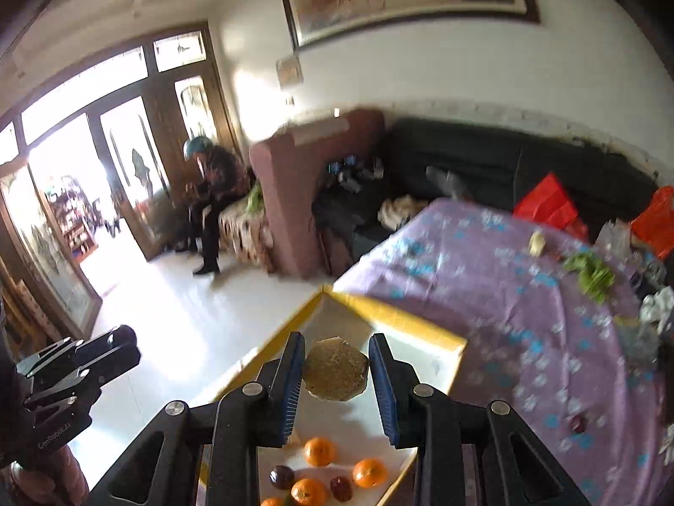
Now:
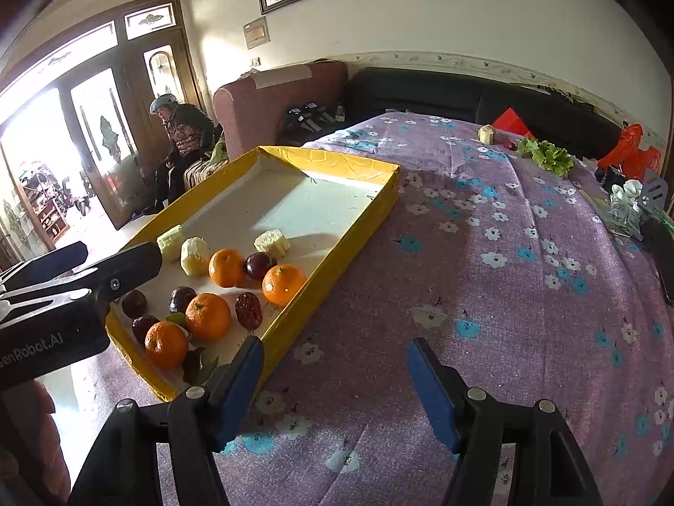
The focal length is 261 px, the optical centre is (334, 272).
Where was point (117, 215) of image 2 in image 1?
[148, 246]
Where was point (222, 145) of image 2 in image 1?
[258, 194]
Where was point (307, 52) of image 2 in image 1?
[341, 95]
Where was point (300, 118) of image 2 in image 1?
[340, 179]
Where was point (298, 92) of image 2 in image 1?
[336, 144]
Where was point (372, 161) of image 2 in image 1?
[440, 328]
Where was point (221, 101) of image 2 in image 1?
[260, 158]
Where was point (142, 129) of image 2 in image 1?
[173, 160]
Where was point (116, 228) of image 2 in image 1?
[147, 259]
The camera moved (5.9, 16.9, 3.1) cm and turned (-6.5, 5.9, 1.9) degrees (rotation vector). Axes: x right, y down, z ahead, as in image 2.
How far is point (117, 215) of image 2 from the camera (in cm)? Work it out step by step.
In image 1: (148, 246)
Lens distortion: too large to triangulate
Depth by eye ≈ 209.7 cm
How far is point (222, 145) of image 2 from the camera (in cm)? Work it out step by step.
In image 1: (258, 194)
Lens distortion: too large to triangulate
Depth by eye ≈ 156.2 cm
